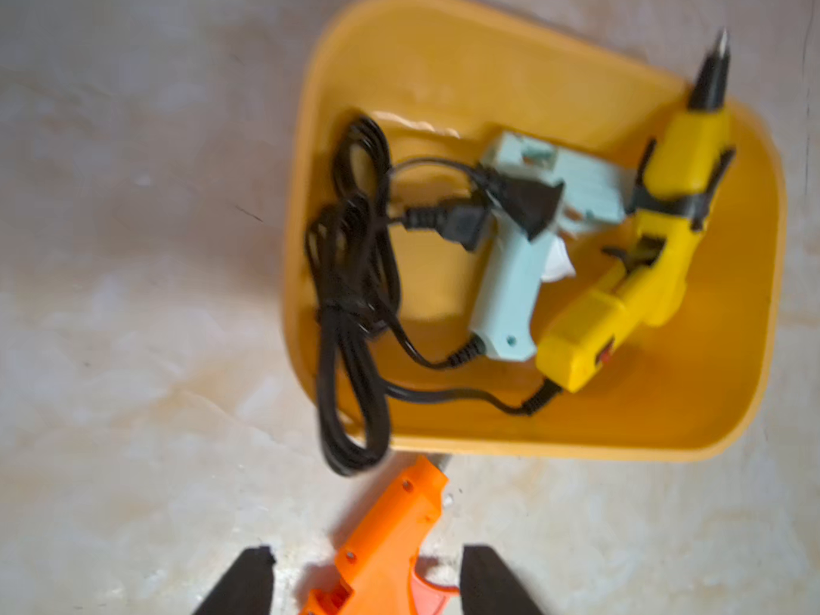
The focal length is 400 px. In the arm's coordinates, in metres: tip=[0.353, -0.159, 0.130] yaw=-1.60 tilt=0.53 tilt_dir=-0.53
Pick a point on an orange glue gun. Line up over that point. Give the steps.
Orange glue gun: at (380, 605)
Spot straight below the gripper: (302, 442)
Gap right in the picture ≈ 0.036 m
Gap up in the picture ≈ -0.074 m
Picture right, in the arm's axes = (cos(yaw), sin(yaw)) = (cos(-1.60), sin(-1.60)) = (-0.029, -1.000)
Picture up, in the arm's axes = (-sin(yaw), cos(yaw)) = (1.000, -0.029)
Move = gap right * picture right + gap up * picture up = 0.036 * (-0.029, -1.000) + (-0.074) * (1.000, -0.029) = (-0.075, -0.034) m
New position = tip + move = (0.353, -0.159) + (-0.075, -0.034) = (0.278, -0.193) m
Length of the move = sqrt((-0.075)^2 + (-0.034)^2) = 0.082 m
Already lined up (within 0.02 m)? 0.082 >= 0.02, so no
